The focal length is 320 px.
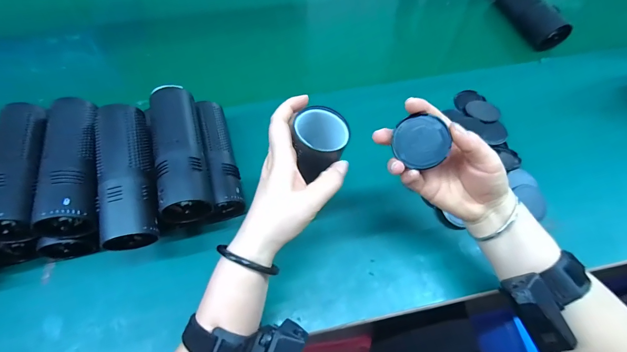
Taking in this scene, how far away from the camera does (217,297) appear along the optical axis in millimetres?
274

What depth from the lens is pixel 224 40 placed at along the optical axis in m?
2.29

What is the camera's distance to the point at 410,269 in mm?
394

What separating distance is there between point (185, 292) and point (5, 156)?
0.25 meters

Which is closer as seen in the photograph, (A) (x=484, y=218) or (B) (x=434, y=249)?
(A) (x=484, y=218)

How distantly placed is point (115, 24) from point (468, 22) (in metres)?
1.98

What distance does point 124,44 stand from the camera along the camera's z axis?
204.0cm

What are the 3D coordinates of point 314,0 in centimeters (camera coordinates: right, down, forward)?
(0.5, -109.9, 201.2)

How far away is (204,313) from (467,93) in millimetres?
490

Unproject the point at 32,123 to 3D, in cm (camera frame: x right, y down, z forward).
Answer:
(-33.7, -6.3, 38.6)

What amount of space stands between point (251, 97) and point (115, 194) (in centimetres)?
226.3

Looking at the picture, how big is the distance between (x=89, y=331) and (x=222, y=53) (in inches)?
89.63

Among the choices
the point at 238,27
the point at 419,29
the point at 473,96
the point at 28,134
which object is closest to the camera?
the point at 28,134

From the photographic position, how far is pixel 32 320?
366 mm

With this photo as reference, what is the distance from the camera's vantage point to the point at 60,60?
1894mm

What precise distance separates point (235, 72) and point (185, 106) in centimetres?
214.0

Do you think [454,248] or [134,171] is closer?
[134,171]

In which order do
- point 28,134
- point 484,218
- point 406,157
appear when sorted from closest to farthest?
point 406,157 < point 484,218 < point 28,134

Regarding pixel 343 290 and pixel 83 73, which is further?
pixel 83 73

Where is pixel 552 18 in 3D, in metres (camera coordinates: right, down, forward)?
(0.426, -0.281, 0.574)

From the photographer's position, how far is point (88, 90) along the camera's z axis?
2025 mm

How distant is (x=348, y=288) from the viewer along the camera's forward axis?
388mm

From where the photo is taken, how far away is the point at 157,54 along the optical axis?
219.6cm
